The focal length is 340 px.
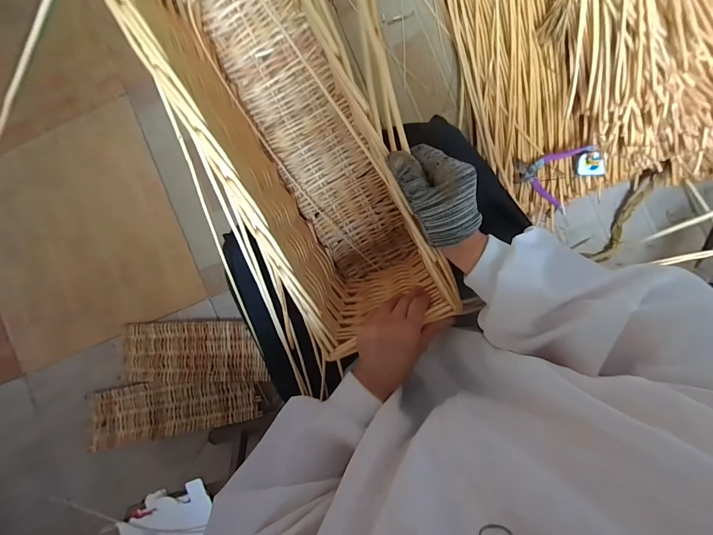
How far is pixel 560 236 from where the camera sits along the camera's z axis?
85.6 cm

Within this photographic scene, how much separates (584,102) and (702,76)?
180mm

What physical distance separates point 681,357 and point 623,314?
47mm

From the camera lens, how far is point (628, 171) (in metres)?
0.814

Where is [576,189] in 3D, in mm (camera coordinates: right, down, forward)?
(509, -181, 783)

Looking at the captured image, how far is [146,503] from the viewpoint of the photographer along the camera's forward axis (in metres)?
0.592

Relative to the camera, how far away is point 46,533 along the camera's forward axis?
109.0cm

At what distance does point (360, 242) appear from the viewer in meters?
0.578

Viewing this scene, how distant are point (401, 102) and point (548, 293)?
0.727m

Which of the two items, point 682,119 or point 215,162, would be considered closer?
point 215,162

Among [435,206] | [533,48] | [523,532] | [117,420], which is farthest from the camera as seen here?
[117,420]

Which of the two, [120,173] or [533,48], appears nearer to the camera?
[533,48]

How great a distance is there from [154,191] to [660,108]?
3.991 feet

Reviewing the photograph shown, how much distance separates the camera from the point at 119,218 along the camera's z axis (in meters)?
0.986

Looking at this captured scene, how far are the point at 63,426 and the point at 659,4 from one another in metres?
1.878

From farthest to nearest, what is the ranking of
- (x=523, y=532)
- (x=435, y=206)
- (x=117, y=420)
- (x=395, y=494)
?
(x=117, y=420) > (x=435, y=206) > (x=395, y=494) > (x=523, y=532)

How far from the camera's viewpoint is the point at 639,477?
0.188 metres

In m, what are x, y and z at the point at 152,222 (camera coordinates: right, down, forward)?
(-0.602, -0.133, 1.002)

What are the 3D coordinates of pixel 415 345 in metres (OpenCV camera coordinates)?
(0.067, 0.089, 0.386)

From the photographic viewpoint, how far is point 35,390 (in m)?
0.954

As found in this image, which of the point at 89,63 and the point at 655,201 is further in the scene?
the point at 89,63

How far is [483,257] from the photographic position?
33.8cm

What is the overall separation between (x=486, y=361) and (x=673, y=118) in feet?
2.117
